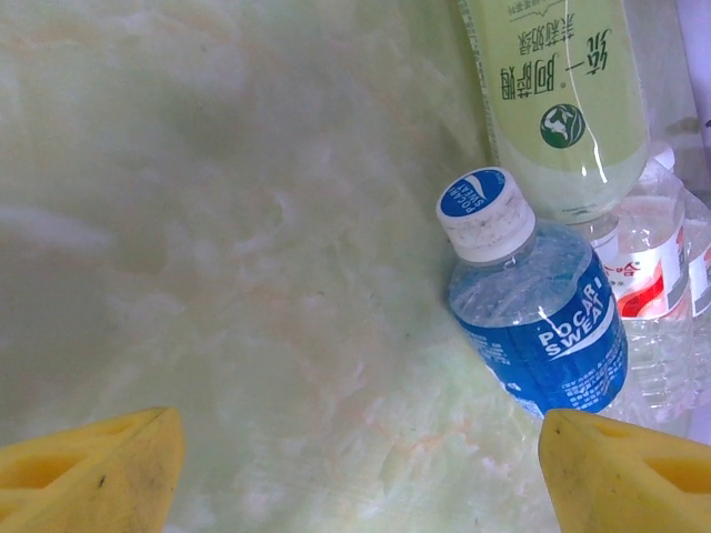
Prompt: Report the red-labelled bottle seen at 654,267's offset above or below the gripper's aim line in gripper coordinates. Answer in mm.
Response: In gripper coordinates, the vertical correction needed to align with the red-labelled bottle seen at 654,267 is 42 millimeters down.

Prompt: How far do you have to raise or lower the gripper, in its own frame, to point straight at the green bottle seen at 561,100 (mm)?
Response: In the gripper frame, the vertical correction needed to align with the green bottle seen at 561,100 is 48 millimeters up.

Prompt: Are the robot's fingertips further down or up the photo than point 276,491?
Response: The robot's fingertips are further up in the photo.

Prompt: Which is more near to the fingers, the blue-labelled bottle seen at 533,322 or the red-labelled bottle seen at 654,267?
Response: In the comparison of the blue-labelled bottle seen at 533,322 and the red-labelled bottle seen at 654,267, the gripper's nearest is the blue-labelled bottle.

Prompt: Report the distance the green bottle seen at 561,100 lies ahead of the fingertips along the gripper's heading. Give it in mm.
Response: Projected onto the approach axis, the distance from the fingertips to the green bottle seen at 561,100 comes to 104 millimeters.

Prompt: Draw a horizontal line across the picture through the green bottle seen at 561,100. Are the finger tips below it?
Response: Yes.

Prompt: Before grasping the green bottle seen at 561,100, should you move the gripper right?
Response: yes

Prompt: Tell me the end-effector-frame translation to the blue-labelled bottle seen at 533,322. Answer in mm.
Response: Measured from the fingertips in the tool frame, the blue-labelled bottle seen at 533,322 lies 63 millimeters right, 23 millimeters down and 62 millimeters forward.

